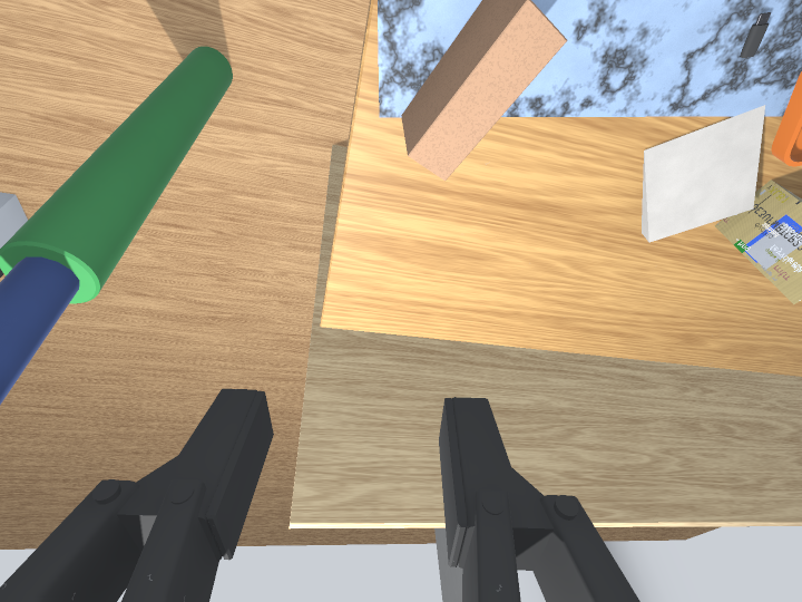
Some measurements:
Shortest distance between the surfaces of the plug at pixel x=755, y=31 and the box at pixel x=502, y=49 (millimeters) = 175
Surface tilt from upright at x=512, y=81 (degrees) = 90
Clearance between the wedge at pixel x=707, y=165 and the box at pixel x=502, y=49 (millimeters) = 175
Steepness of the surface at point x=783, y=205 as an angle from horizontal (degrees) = 90
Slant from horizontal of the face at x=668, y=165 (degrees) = 10
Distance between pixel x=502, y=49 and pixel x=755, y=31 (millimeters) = 228
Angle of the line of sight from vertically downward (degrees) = 47
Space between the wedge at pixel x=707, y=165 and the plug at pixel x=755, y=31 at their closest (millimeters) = 54
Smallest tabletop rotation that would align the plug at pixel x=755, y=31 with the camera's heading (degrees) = 5
